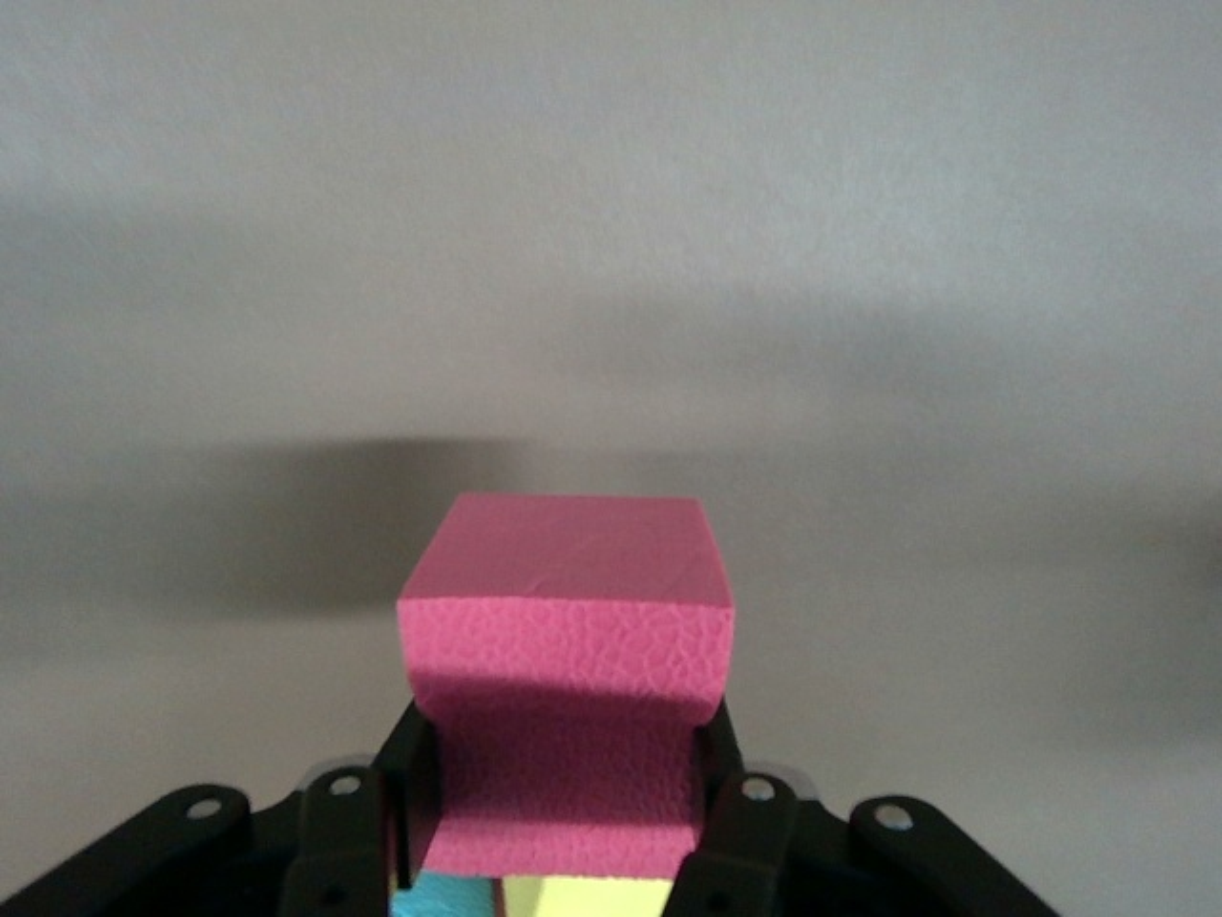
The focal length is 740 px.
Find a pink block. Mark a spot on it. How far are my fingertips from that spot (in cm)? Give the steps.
Where the fingertips would meet: at (570, 746), depth ≈ 16.4 cm
Pink block: at (566, 621), depth ≈ 12.8 cm
Forward = object depth − fingertip depth = 12.8 − 16.4 = -3.6 cm
Right of the fingertips ≈ 0.2 cm
Down from the fingertips ≈ -3.5 cm
Total distance = √(forward² + right² + down²) = √((-3.6)² + 0.2² + (-3.5)²) = 5.0 cm
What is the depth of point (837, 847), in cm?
10.9
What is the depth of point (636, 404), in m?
0.271
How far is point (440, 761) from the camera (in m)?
0.143
